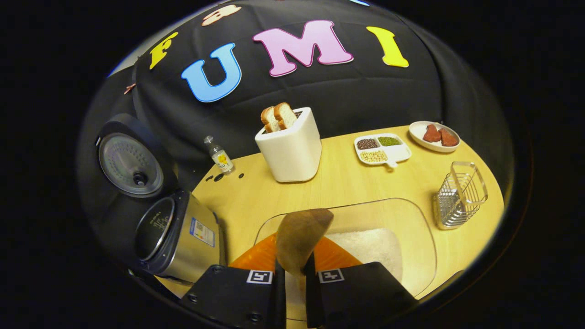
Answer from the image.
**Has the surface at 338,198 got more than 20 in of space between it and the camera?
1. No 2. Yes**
1

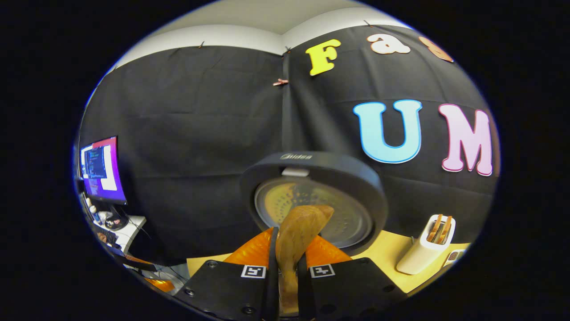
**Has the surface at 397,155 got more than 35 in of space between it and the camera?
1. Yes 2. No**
2

